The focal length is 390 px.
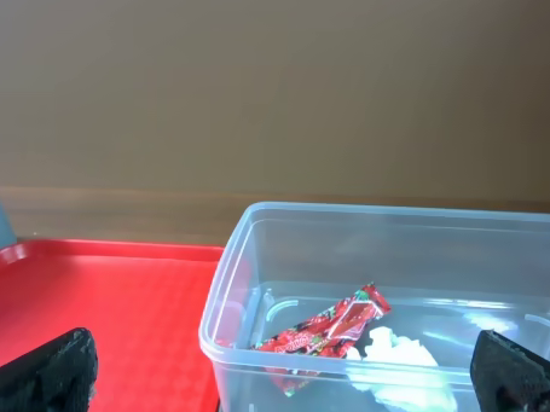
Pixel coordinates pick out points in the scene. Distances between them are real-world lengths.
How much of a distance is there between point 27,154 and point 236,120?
0.348m

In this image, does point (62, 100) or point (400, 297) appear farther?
point (62, 100)

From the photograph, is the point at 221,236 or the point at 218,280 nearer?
the point at 218,280

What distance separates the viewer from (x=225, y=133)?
59.2 cm

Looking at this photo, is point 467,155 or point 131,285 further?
point 467,155

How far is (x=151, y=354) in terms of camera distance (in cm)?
33.0

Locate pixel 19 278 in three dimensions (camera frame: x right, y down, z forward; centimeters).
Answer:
(-27.4, 7.8, 42.5)

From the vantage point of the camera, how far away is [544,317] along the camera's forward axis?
1.163 ft

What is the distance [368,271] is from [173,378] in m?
0.193

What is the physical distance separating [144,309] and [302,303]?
152mm

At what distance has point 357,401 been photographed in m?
0.207

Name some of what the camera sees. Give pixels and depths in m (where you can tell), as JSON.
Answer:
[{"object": "wrapper", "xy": [330, 326], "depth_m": 0.328}, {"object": "napkin", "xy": [397, 357]}, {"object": "clear tub", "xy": [227, 303]}]

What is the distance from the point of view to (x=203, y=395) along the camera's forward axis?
293mm

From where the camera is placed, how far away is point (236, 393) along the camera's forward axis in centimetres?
21.5

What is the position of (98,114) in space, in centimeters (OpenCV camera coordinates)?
(-26.6, -13.9, 59.6)

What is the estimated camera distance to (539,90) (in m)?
0.528

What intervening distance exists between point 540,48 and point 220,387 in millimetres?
570

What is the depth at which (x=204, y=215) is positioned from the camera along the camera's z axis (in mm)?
559
